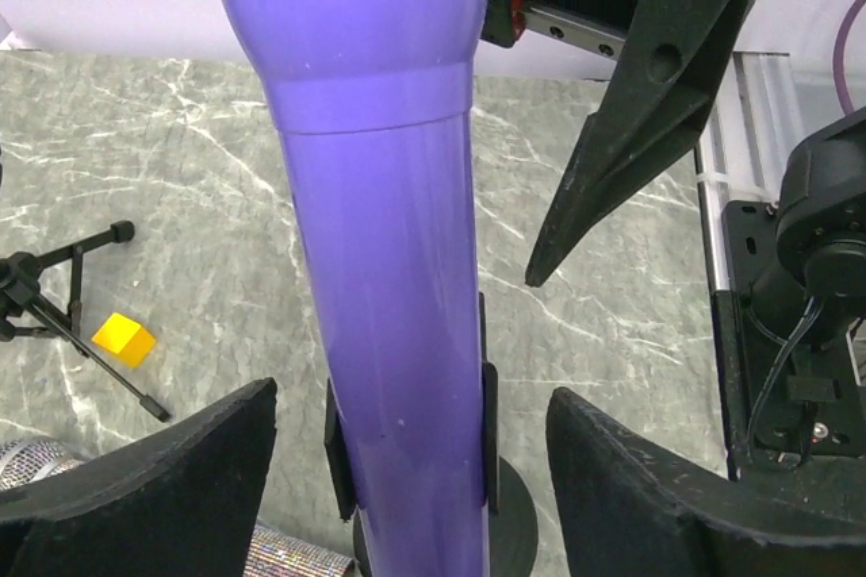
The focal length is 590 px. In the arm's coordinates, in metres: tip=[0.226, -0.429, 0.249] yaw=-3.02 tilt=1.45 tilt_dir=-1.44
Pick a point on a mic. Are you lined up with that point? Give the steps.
Mic: pixel (298, 574)
Spot straight below the gripper: (410, 396)
Offset right in the picture ≈ -0.077 m
Offset up in the picture ≈ -0.013 m
Picture right, in the arm's axes = (cos(yaw), sin(yaw)) = (cos(-3.02), sin(-3.02)) = (-0.993, -0.121)
Picture up, in the arm's axes = (-sin(yaw), cos(yaw)) = (0.121, -0.993)
Move = offset right × picture right + offset up × picture up = -0.077 × (-0.993, -0.121) + (-0.013) × (0.121, -0.993) = (0.075, 0.022) m
Goal = tip + move = (0.226, -0.429) + (0.075, 0.022) = (0.301, -0.407) m
Distance to move = √(0.075² + 0.022²) = 0.078 m
Lined up (within 0.02 m)? 0.078 ≥ 0.02, so no
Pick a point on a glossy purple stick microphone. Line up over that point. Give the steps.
Glossy purple stick microphone: pixel (361, 64)
Spot straight below the gripper: (410, 396)
Offset right in the picture ≈ 0.000 m
Offset up in the picture ≈ 0.015 m
Picture right, in the arm's axes = (cos(yaw), sin(yaw)) = (cos(-3.02), sin(-3.02)) = (-0.993, -0.121)
Picture up, in the arm's axes = (-sin(yaw), cos(yaw)) = (0.121, -0.993)
Move = offset right × picture right + offset up × picture up = 0.000 × (-0.993, -0.121) + 0.015 × (0.121, -0.993) = (0.002, -0.015) m
Goal = tip + move = (0.226, -0.429) + (0.002, -0.015) = (0.228, -0.444) m
Distance to move = √(0.002² + (-0.015)²) = 0.015 m
Already lined up (within 0.02 m)? 0.015 < 0.02, so yes
